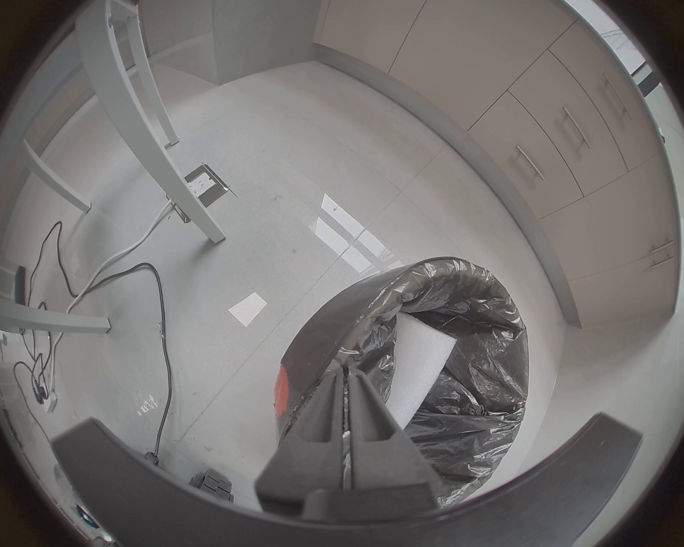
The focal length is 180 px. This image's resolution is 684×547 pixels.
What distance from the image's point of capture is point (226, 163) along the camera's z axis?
0.352 metres

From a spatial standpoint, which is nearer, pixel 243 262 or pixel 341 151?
pixel 243 262

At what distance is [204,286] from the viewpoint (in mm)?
288

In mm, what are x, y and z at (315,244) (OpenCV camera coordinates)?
(-53, -57, 362)

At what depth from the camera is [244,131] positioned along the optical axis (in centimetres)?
38.4

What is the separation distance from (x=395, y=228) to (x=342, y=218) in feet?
0.428

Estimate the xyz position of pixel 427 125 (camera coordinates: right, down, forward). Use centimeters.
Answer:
(35.9, -62.4, 60.5)

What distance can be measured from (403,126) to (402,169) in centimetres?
25.3

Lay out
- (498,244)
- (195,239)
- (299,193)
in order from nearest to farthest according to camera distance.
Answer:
1. (195,239)
2. (299,193)
3. (498,244)

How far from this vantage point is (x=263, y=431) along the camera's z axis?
0.835ft

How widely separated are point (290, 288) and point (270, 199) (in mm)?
195

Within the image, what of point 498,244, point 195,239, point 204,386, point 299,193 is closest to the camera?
point 204,386

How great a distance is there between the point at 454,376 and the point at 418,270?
147mm

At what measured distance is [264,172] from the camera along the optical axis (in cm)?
37.1

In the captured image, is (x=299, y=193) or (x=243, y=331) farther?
(x=299, y=193)

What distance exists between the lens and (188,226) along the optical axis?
0.988 feet

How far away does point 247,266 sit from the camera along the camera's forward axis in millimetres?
318

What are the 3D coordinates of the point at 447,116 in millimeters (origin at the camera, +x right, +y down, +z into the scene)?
(394, -585, 497)

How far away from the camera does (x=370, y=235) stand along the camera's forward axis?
399mm

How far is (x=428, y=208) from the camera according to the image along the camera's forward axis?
0.471m

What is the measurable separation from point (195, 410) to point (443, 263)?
17.21 inches

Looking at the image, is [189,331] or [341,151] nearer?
[189,331]

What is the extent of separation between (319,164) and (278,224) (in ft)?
0.640
